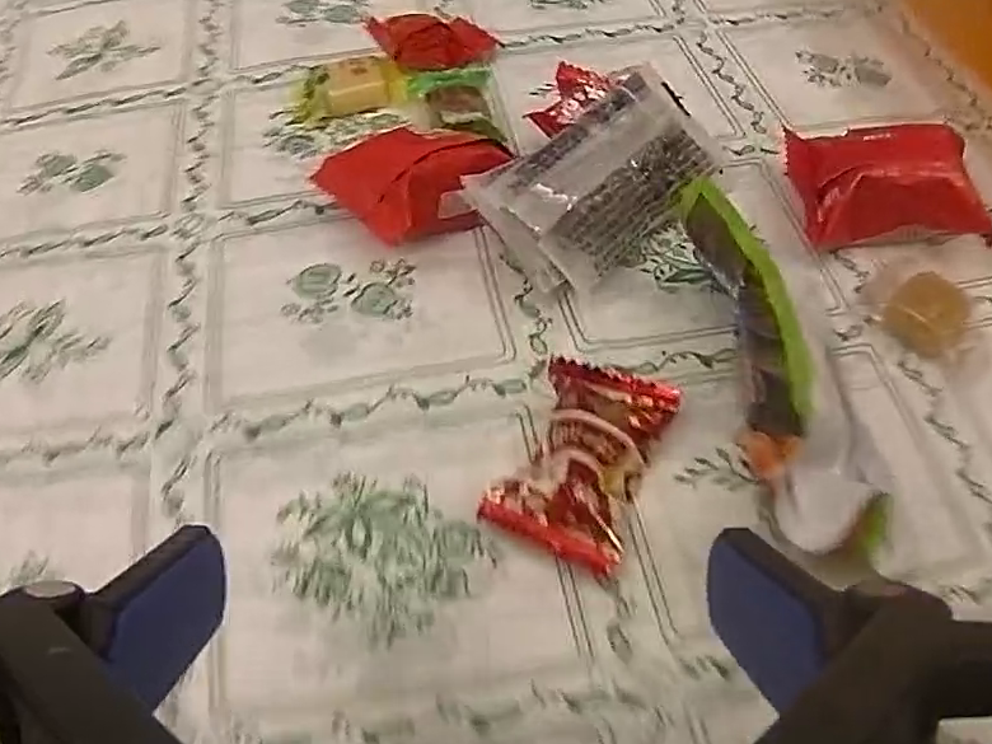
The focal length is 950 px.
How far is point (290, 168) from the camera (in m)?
0.322
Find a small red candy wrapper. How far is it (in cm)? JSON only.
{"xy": [590, 462], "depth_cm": 21.7}
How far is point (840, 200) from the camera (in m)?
0.269
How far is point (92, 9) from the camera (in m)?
0.410
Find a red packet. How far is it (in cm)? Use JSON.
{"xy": [399, 181], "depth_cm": 27.7}
